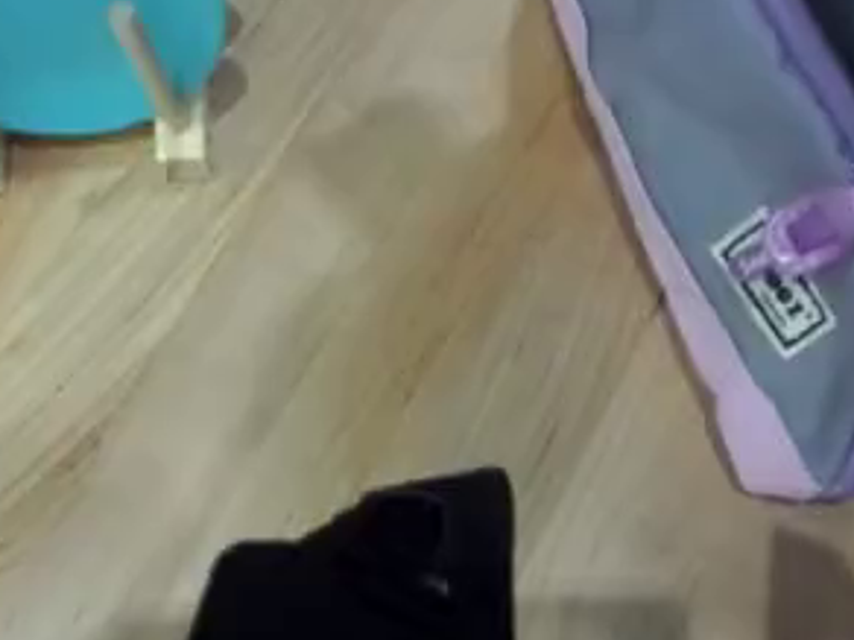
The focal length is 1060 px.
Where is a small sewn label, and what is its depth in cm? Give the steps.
Location: (782, 296)
Endpoints: (735, 228), (810, 343)
Span in pixels = √((810 - 735)² + (343 - 228)²) = 137 px
Physical span ≈ 3.8 cm
Distance = focal length · physical span / span in pixels = 1060 · 3.8 / 137 = 29.4 cm
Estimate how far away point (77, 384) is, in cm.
33.7
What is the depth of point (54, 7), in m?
0.309
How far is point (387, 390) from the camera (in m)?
0.342
